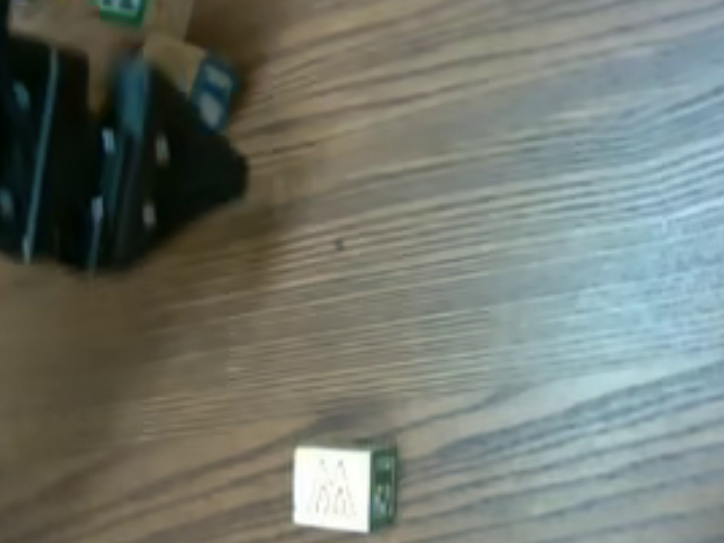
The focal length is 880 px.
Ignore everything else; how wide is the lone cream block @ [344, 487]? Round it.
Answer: 4 cm
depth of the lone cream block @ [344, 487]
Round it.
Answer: 32 cm
